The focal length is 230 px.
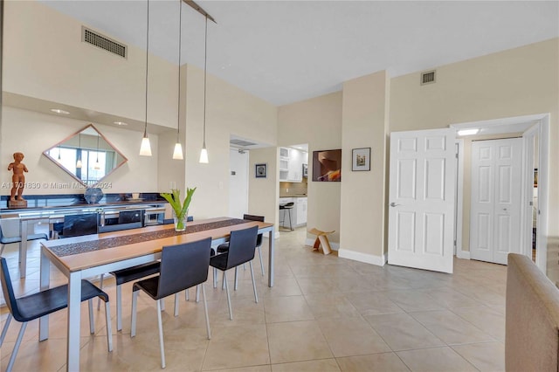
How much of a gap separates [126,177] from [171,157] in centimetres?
78

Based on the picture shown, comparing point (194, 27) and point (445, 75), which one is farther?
point (445, 75)

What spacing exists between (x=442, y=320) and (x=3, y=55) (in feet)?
16.1

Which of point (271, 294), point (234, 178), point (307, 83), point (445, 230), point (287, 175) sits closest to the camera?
point (271, 294)

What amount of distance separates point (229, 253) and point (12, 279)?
269cm

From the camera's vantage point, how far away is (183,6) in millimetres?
2379

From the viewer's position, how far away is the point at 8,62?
2.25 metres

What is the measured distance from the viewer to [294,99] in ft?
16.1

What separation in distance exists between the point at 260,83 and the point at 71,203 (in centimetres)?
342

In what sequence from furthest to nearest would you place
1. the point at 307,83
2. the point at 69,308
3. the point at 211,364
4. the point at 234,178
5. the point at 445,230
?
the point at 234,178 → the point at 307,83 → the point at 445,230 → the point at 211,364 → the point at 69,308

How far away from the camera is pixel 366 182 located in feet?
12.3

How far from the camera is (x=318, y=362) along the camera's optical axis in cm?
161

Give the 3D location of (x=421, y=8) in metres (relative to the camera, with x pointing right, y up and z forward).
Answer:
(1.45, 1.81, 2.32)

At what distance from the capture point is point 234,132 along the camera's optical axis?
4281 millimetres

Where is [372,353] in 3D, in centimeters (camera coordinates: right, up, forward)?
(69, -125, 170)

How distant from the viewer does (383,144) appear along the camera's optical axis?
11.7ft

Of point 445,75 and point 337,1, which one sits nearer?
point 337,1

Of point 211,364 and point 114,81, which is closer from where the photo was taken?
point 211,364

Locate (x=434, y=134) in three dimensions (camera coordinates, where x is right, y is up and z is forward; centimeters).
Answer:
(227, 75, 334)

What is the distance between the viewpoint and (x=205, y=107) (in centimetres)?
373

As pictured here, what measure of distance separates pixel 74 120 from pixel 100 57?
0.98 m

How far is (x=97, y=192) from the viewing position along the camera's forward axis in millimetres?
3219

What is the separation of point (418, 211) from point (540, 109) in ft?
6.08
